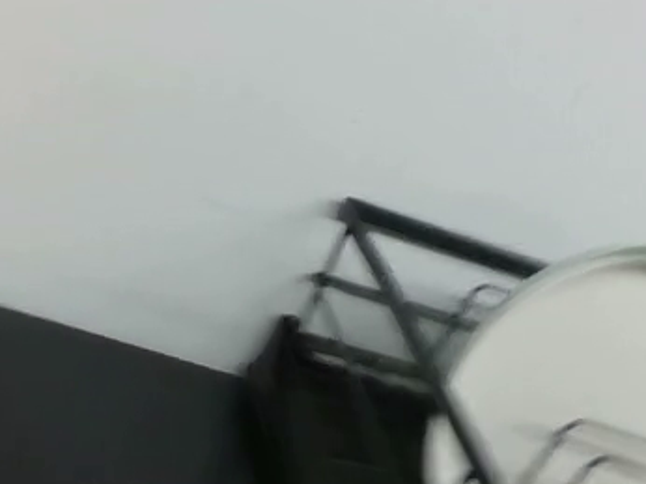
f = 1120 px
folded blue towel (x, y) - no folded blue towel in this image
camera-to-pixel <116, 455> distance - 0.582 metres
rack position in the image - <346, 441>
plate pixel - <598, 384>
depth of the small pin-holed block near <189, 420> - not found
